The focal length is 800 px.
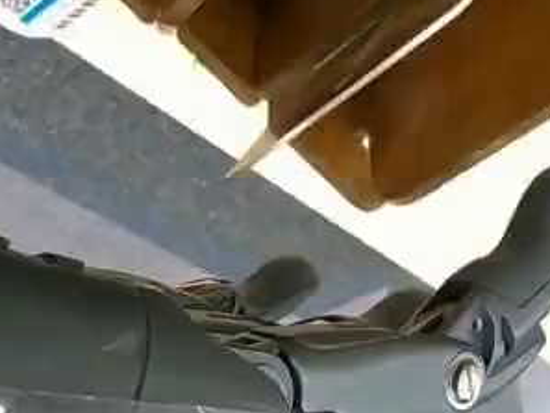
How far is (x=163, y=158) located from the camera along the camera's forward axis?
1.65 meters

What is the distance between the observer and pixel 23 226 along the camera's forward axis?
72.31 inches

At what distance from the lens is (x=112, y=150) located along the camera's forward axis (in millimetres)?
1630

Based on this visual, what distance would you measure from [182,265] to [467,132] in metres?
1.86

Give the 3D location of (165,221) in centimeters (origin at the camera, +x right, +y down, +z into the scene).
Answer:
(-22.9, 2.8, 182.9)

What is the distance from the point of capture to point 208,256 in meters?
1.95

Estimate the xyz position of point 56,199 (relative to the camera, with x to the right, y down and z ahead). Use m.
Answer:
(-0.442, -0.021, 1.756)

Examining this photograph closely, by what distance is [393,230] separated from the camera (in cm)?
42.2

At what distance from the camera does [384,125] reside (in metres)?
0.17

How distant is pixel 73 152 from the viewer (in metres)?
1.64

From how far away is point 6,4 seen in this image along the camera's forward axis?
26.8cm

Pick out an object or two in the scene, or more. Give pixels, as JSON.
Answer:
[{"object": "thin pale card", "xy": [399, 15]}]
